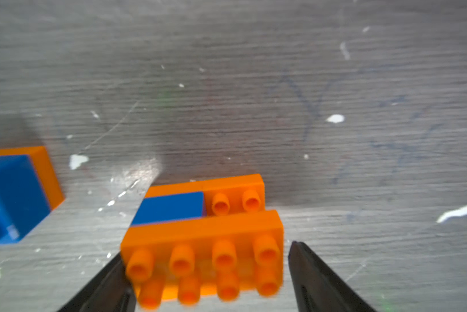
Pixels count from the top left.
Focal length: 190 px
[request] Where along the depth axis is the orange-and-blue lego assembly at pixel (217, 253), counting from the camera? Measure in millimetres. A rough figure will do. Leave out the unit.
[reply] 70
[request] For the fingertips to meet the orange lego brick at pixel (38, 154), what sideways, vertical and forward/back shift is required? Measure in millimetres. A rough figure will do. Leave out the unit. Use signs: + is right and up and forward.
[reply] [-91, +40, +18]
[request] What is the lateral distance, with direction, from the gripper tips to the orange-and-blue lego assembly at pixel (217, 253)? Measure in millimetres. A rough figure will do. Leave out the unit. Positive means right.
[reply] -2
